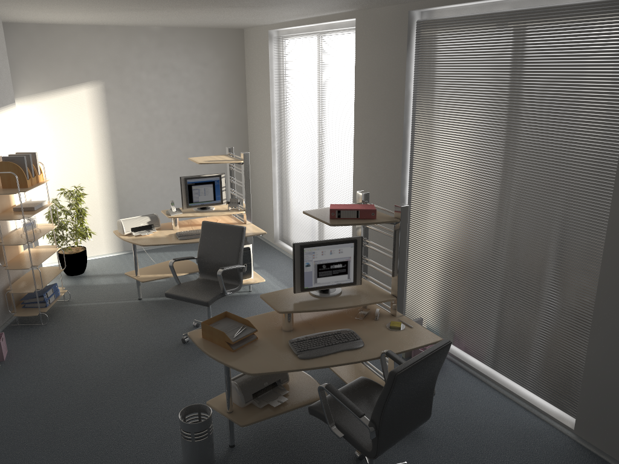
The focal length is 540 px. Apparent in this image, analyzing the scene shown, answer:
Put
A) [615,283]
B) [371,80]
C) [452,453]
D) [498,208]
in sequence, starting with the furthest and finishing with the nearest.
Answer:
[371,80]
[498,208]
[452,453]
[615,283]

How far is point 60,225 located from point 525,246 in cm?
527

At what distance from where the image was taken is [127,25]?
6.66m

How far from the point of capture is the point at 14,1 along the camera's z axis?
4.22 metres

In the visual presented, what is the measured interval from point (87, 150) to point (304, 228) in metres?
2.98

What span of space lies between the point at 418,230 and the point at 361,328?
1.56 metres

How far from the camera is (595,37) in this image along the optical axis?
325 cm

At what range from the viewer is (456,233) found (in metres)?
4.55

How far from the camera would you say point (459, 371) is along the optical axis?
4.55 metres

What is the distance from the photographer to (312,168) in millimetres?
6571

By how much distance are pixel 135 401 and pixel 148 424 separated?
13.2 inches

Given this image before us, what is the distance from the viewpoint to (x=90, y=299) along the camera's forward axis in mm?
6023

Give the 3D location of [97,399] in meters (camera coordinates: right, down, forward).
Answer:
(-1.66, 1.32, 4.20)

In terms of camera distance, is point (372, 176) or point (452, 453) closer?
point (452, 453)

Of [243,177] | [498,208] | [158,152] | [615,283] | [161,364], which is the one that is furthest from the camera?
[158,152]

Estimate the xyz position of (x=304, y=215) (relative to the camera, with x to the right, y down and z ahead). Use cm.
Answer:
(-6, -21, 690)

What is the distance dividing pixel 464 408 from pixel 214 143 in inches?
204

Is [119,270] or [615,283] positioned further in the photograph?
[119,270]

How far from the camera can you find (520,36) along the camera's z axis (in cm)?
371

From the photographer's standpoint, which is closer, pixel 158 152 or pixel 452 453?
pixel 452 453

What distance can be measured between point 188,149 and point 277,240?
1793mm

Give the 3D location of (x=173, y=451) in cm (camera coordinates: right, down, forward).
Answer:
(-92, 149, 363)

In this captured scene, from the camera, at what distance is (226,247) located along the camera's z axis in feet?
16.7
